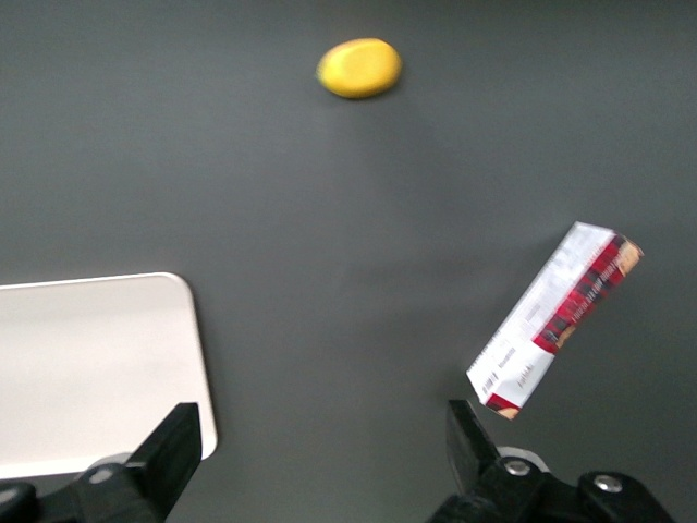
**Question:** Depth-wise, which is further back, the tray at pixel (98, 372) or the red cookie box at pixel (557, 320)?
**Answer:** the tray

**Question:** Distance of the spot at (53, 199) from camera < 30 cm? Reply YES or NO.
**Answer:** NO

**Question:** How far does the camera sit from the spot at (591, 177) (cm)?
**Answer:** around 48.5 cm

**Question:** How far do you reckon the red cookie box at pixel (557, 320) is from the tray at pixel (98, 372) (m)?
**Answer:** around 0.540 m

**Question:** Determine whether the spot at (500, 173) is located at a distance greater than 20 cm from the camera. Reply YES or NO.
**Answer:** YES

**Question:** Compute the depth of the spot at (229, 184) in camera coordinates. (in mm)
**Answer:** around 482 mm

